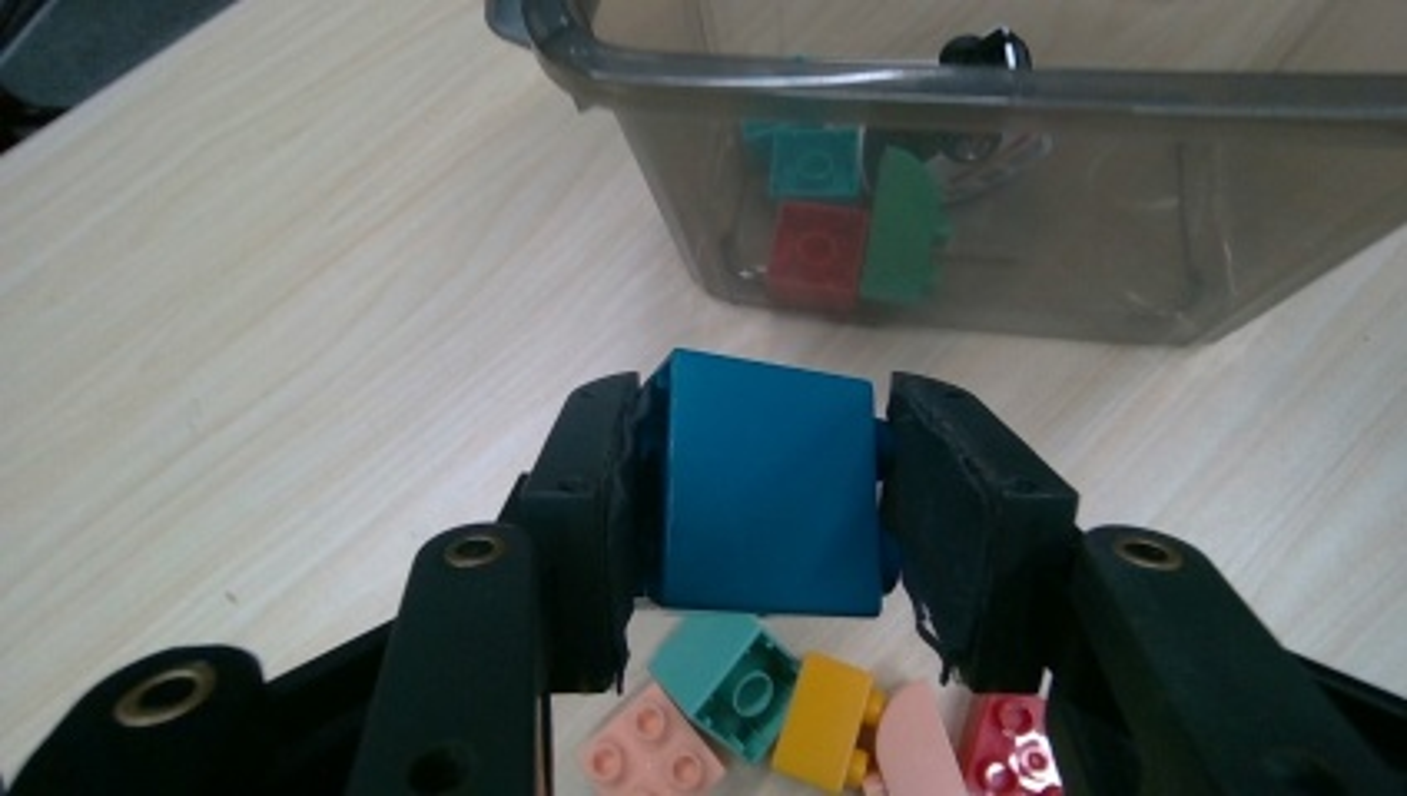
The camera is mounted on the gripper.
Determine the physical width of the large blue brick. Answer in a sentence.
It's about 1 in across.
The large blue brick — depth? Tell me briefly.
Depth: 4 in.
